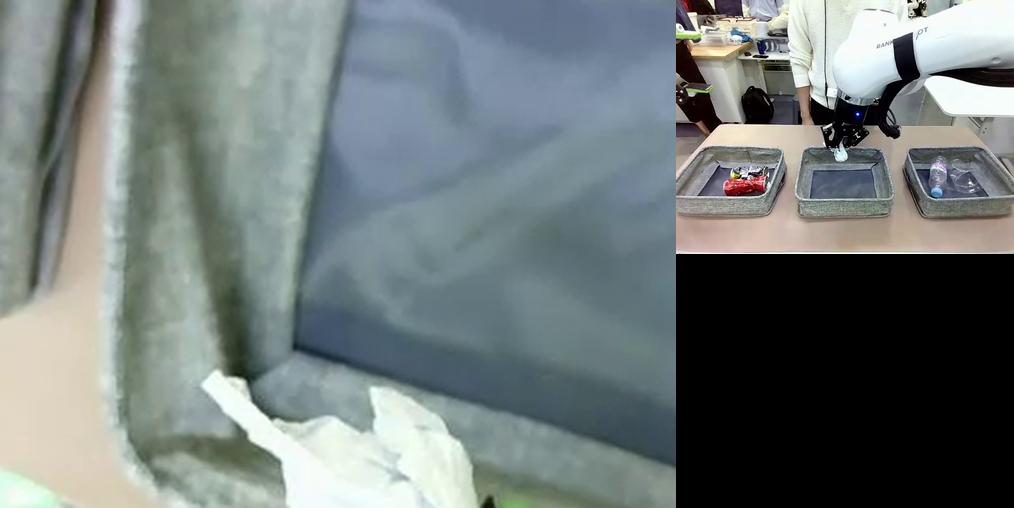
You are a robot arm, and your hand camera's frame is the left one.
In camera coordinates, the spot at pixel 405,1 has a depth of 11.1 in.
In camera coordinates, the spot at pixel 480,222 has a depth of 11.6 in.
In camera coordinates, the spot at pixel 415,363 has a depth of 12.5 in.
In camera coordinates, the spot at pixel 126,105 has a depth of 9.2 in.
